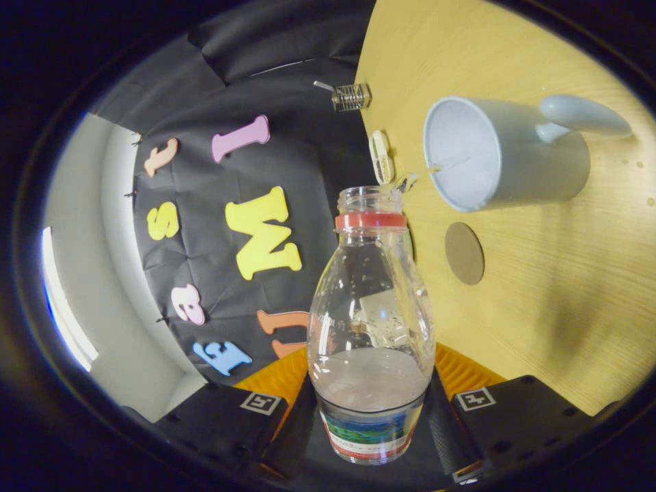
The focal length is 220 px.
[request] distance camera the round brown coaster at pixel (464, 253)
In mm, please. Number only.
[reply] 311
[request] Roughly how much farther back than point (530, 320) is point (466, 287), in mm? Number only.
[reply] 161
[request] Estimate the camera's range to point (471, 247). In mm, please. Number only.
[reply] 283
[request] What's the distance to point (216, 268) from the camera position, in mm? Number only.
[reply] 921
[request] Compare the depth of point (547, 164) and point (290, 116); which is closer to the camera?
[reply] point (547, 164)
